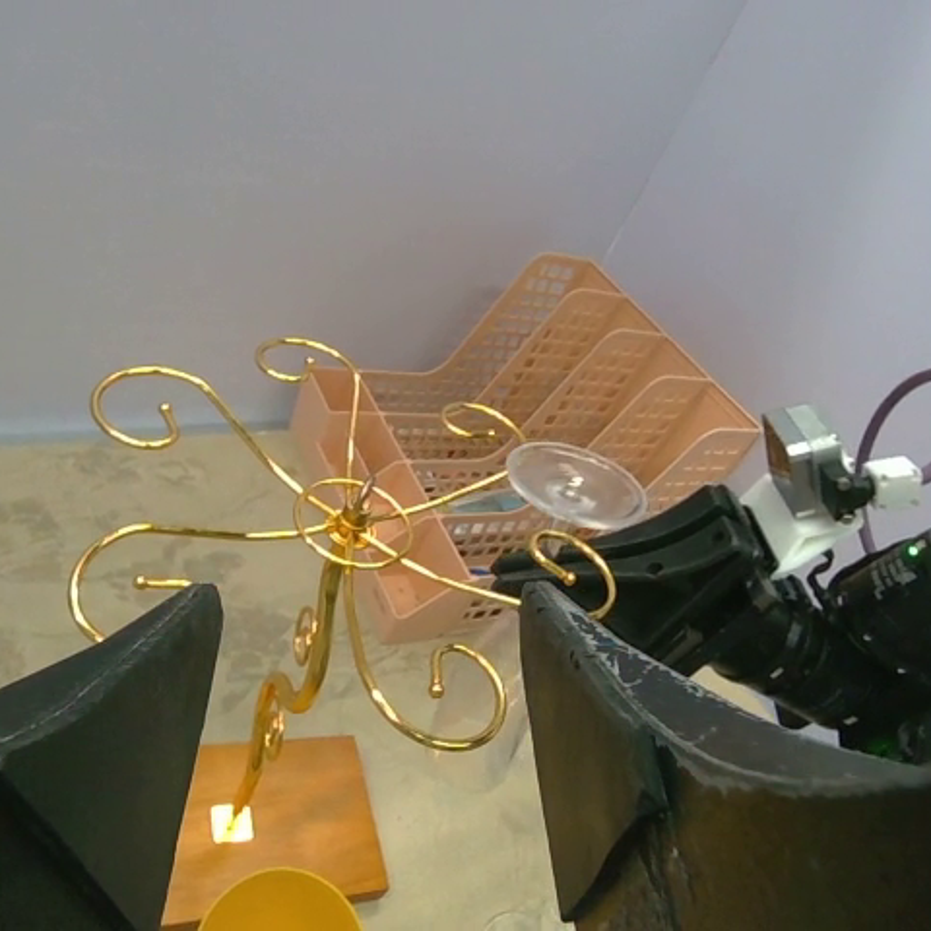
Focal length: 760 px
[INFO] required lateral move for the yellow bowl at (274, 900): left
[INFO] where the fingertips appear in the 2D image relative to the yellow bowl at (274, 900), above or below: above
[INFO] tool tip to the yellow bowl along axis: 1.3 centimetres
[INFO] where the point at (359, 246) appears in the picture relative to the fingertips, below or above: above
